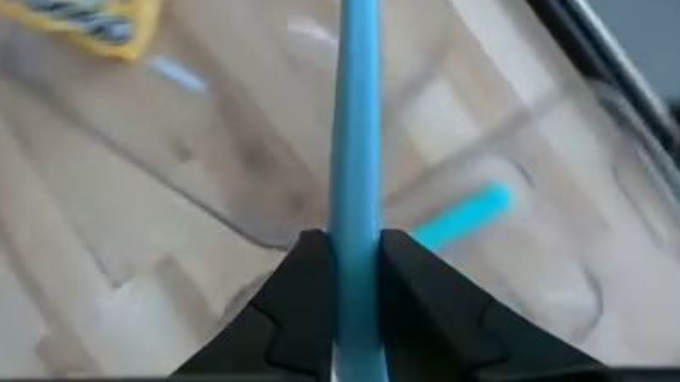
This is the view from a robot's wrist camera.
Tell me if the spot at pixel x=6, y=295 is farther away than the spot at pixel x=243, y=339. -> Yes
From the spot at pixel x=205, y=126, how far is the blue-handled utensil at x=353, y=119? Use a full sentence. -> Measured in 3D, the distance from the spot at pixel x=205, y=126 to the blue-handled utensil at x=353, y=119 is 282 millimeters.
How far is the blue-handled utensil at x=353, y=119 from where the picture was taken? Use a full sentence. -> The range from the camera to the blue-handled utensil at x=353, y=119 is 107 millimeters.
